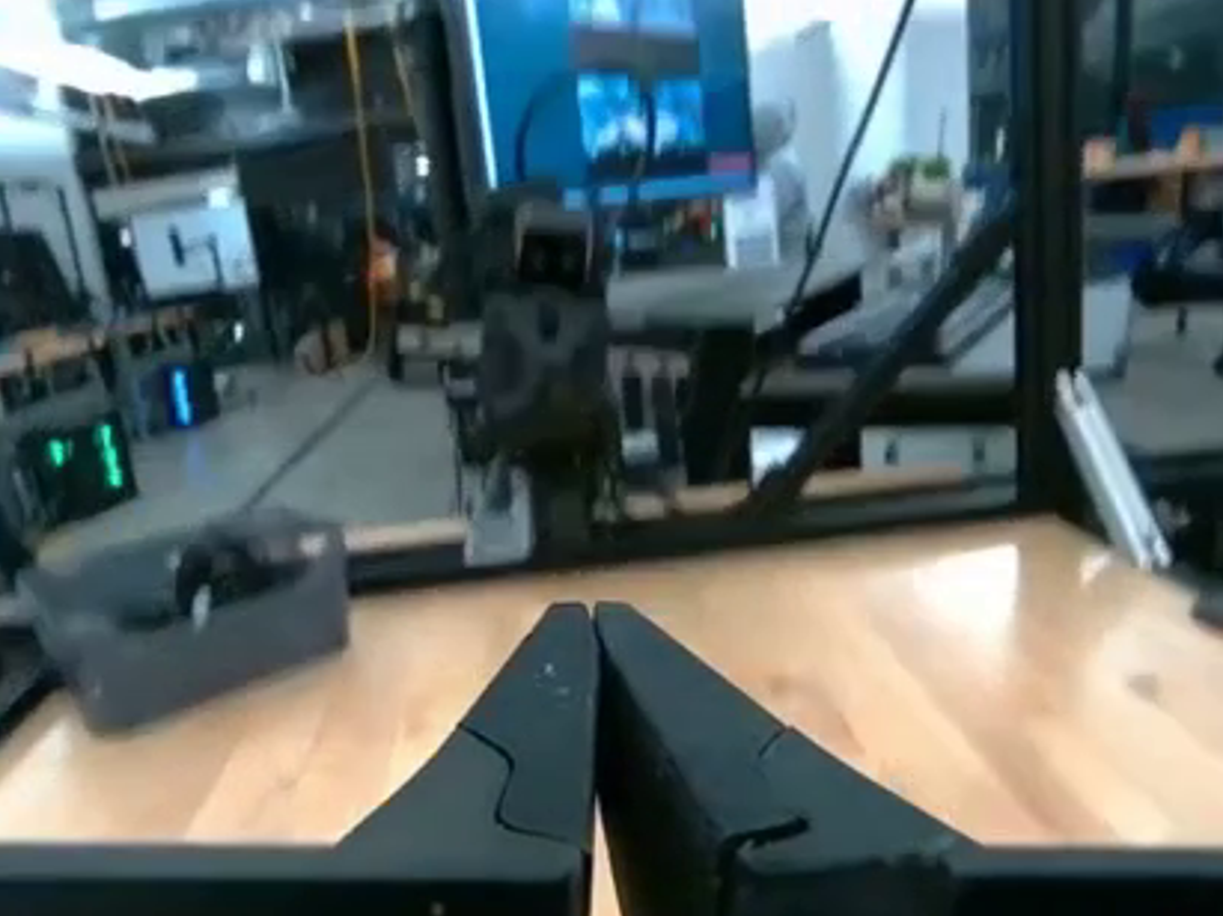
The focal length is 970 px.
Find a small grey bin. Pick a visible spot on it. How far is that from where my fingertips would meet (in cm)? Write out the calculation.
Where the fingertips would meet: at (582, 661), depth ≈ 11.0 cm
Small grey bin: at (138, 676), depth ≈ 57.4 cm
Forward = object depth − fingertip depth = 57.4 − 11.0 = 46.4 cm
Right of the fingertips ≈ -22.2 cm
Down from the fingertips ≈ 9.1 cm
Straight-line distance = √(forward² + right² + down²) = √(46.4² + (-22.2)² + 9.1²) = 52.2 cm
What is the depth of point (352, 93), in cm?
568.6
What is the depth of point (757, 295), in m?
1.167
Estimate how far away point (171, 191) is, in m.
5.560
